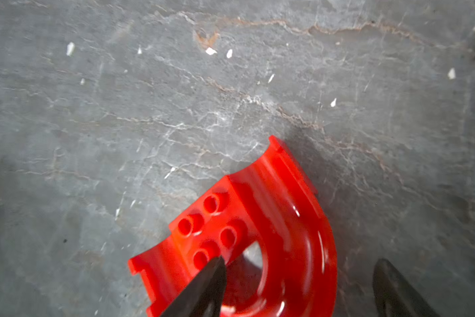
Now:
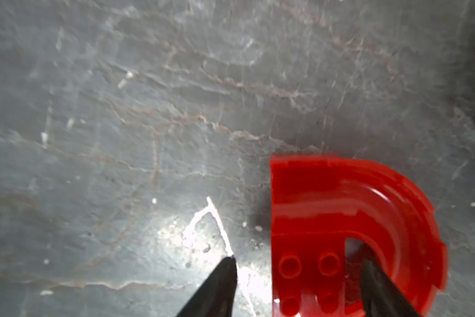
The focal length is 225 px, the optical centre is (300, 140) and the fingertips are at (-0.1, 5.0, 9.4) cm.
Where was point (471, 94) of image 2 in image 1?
out of view
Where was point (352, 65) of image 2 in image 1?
[344, 163]
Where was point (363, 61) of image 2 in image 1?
[354, 159]
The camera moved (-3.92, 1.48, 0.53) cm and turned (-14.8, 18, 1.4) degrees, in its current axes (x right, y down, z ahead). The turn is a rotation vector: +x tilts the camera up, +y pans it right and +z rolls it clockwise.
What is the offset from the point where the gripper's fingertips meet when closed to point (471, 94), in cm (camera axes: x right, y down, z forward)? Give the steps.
In image 1: out of view, so can't triangulate
Depth ≈ 11.4 cm
Right of the camera = (x - centre x) · depth / focal length = (471 - 300) · 11.4 / 225 = 8.7 cm
Down from the camera = (y - centre y) · depth / focal length = (94 - 140) · 11.4 / 225 = -2.3 cm
Offset = (right, down, depth) - fingertips = (8.7, -2.3, 11.4) - (-0.1, 5.0, 9.4) = (8.8, -7.3, 2.0) cm
Between the fingers? no
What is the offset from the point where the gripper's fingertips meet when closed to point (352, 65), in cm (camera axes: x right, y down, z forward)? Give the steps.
In image 1: (344, 163)
Lens distortion: small
Corrected for the turn = (344, 163) rotated by (14.8, -18, -1.4) degrees = (272, 104)
Shift in x = 272 - 352 = -80 px
Pixels from centre = 272 - 300 = -28 px
Depth = (focal length · move right - pixels from centre · move ahead) / shift = (225 · (-3.92) - (-28) · 0.53) / (-80) = (-882 - (-14.84)) / (-80) = -867.16 / (-80) = 10.8 cm
Right of the camera ≈ 2.5 cm
Down from the camera ≈ -3.4 cm
Offset = (right, down, depth) - fingertips = (2.5, -3.4, 10.8) - (-0.1, 5.0, 9.4) = (2.6, -8.4, 1.4) cm
Between the fingers? no
